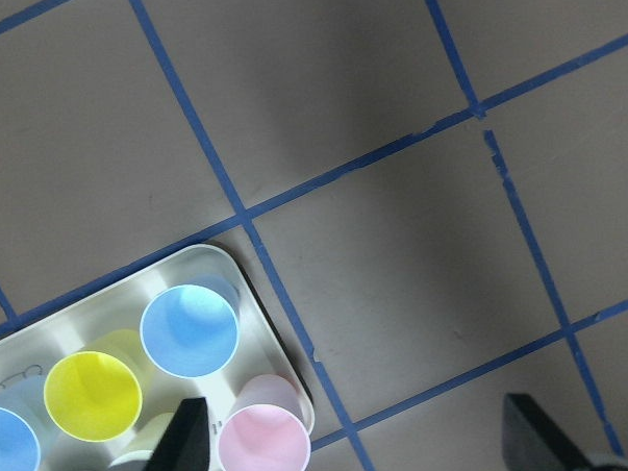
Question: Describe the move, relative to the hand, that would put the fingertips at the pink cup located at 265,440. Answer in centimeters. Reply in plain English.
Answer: That's 6.1cm left, 16.4cm down and 26.6cm forward.

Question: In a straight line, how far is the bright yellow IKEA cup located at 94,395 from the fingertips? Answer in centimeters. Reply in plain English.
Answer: 35.4cm, roughly.

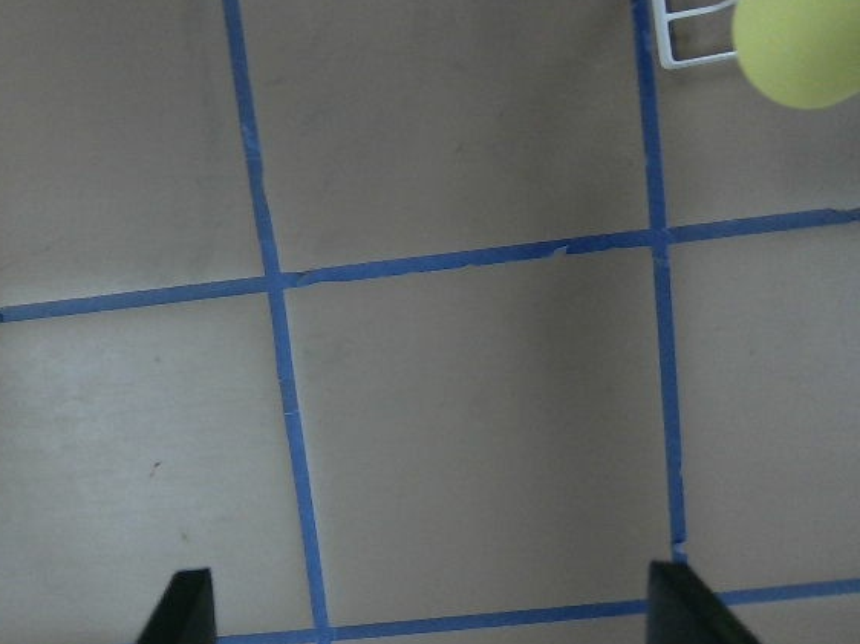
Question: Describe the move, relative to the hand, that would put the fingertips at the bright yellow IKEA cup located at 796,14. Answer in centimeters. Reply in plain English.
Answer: That's 17.3cm right, 17.6cm up and 17.1cm forward.

